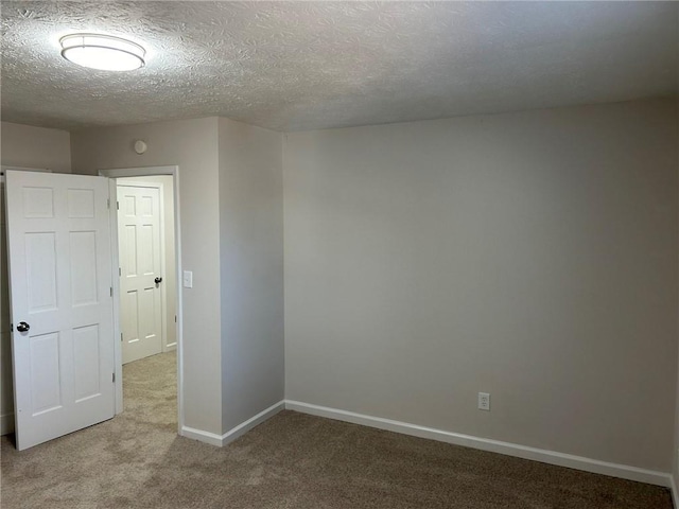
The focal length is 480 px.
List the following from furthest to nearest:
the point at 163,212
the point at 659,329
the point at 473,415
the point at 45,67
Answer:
the point at 163,212 → the point at 473,415 → the point at 659,329 → the point at 45,67

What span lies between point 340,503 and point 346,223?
6.43 ft

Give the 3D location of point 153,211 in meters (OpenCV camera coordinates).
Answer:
(-2.22, -0.51, 5.76)

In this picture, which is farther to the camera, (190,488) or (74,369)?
(74,369)

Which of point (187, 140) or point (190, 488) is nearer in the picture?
point (190, 488)

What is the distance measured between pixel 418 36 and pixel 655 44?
3.23ft

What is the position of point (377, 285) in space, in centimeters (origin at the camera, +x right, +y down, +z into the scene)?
(29, 24, 370)

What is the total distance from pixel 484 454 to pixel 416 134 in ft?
7.56

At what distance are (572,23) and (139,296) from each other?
5.18m

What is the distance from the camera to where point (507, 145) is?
321 centimetres

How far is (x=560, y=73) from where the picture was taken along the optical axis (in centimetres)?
235

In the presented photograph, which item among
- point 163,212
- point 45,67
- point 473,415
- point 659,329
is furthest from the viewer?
point 163,212

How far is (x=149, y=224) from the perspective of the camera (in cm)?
571

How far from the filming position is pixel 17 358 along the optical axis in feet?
11.0

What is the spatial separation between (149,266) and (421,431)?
149 inches

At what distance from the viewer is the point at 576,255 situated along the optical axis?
10.0 feet

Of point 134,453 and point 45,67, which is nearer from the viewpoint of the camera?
point 45,67

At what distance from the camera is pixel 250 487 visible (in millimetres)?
2912

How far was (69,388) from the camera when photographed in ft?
11.9

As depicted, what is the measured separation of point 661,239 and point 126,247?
5.04m

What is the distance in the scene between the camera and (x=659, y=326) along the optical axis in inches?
113

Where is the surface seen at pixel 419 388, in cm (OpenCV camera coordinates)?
(60, 100, 361)

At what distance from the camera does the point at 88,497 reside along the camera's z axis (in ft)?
9.16
